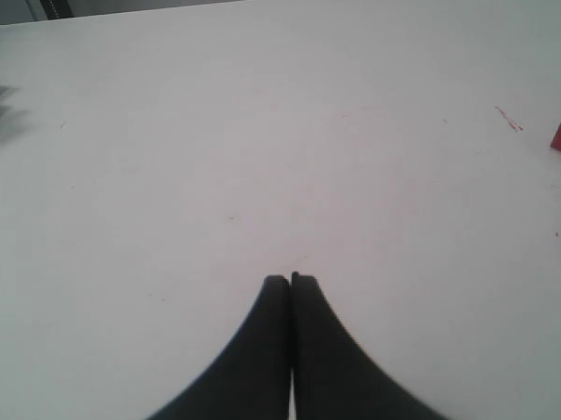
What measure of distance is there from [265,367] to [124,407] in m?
0.21

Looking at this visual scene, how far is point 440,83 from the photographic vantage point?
1.592 feet

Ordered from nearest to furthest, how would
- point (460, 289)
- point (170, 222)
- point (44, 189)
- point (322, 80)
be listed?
point (460, 289)
point (170, 222)
point (44, 189)
point (322, 80)

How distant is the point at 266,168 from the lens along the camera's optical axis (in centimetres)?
40.5

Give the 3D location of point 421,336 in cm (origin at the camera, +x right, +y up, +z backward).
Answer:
(8.2, -7.3, -27.1)

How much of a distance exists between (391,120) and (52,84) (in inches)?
15.82

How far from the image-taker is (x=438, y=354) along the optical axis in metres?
0.26

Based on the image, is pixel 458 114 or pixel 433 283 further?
pixel 458 114

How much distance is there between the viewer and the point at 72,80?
55.3cm

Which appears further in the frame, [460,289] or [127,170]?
[127,170]

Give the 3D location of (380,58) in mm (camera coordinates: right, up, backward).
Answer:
(119, 180, -537)

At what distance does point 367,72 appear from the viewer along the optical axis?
20.32 inches

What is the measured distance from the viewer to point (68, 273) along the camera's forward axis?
0.33 meters

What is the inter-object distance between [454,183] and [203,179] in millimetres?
211

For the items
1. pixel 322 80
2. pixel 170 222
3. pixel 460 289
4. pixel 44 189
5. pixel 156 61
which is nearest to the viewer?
pixel 460 289

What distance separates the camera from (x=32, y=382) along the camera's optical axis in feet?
0.90

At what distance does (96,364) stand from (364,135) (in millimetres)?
291

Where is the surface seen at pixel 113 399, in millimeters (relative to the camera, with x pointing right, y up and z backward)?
(-92, -104, -260)

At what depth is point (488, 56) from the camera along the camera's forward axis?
20.44 inches

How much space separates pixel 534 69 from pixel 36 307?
0.52 meters

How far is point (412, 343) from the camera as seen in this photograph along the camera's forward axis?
268 millimetres

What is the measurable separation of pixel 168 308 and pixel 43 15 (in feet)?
3.15
